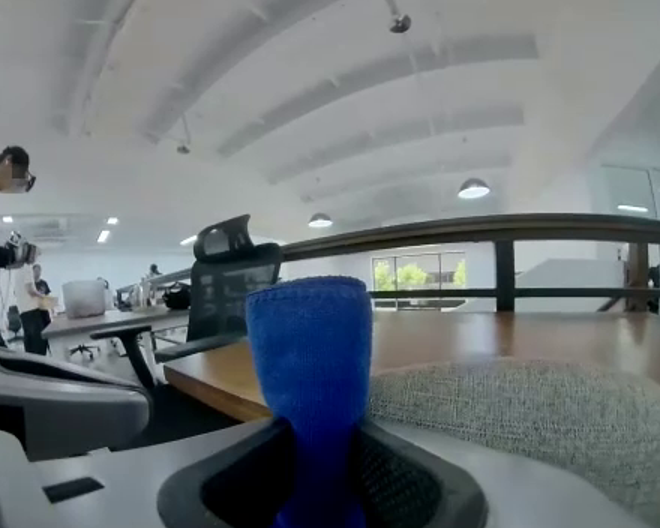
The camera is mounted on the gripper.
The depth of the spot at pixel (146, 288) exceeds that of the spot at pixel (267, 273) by 41 cm.
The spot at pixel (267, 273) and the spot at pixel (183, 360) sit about 53 cm from each other.
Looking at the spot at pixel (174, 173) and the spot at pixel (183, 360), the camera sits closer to the spot at pixel (183, 360).
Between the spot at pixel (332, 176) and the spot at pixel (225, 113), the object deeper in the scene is the spot at pixel (332, 176).
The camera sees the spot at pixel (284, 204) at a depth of 588 cm.
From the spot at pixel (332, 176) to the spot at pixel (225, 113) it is 259 cm.
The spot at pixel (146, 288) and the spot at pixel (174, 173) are 348 cm apart.
